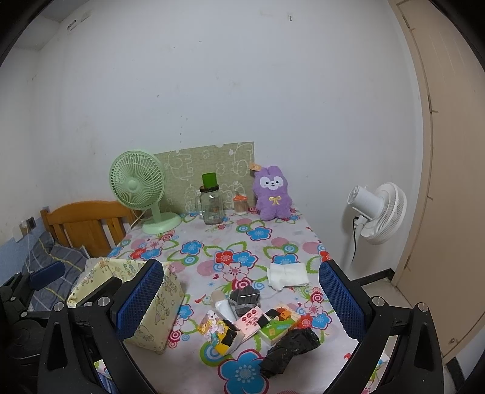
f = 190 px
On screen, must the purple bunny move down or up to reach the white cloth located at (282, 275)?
down

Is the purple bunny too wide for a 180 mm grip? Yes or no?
no

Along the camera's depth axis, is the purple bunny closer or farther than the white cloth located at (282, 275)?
farther

